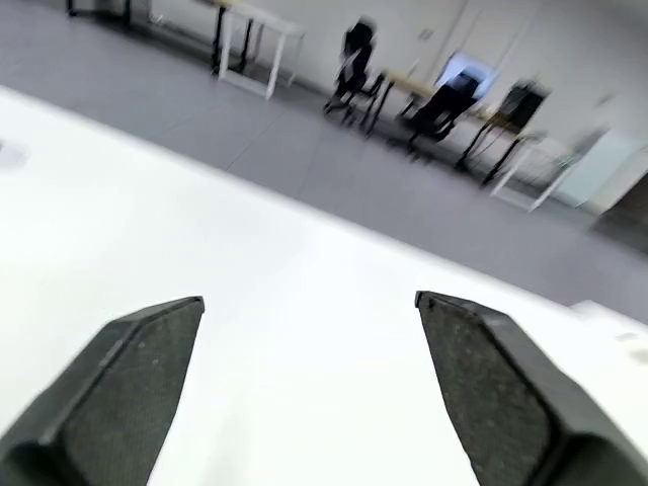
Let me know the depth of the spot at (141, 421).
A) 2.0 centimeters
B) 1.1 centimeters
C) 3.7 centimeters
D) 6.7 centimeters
D) 6.7 centimeters
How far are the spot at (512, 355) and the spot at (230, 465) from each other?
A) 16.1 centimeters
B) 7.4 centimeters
A) 16.1 centimeters
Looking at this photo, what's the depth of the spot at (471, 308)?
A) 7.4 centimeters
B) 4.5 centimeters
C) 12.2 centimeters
A) 7.4 centimeters
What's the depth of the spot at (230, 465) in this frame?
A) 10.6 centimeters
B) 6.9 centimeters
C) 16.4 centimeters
C) 16.4 centimeters
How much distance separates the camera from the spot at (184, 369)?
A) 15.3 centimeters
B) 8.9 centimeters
B) 8.9 centimeters
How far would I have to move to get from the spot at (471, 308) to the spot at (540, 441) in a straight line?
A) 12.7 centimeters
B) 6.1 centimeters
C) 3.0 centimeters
C) 3.0 centimeters
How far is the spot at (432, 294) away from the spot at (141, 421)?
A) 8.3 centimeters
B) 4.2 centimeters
A) 8.3 centimeters
